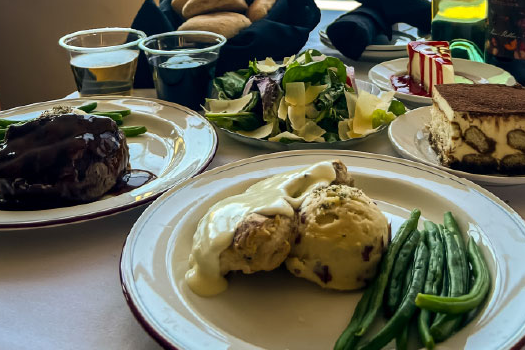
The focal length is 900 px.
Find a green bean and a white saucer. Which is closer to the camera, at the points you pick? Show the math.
Green bean: at (449, 319), depth: about 54.1 cm
White saucer: at (459, 70), depth: about 94.3 cm
Comparison: 54.1 < 94.3
Closer to the camera: green bean
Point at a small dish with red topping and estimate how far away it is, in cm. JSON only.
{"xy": [431, 72], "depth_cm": 89.1}
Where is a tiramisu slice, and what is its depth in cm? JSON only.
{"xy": [490, 128], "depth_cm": 72.7}
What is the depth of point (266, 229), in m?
0.583
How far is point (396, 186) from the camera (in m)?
0.684
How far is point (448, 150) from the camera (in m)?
0.734
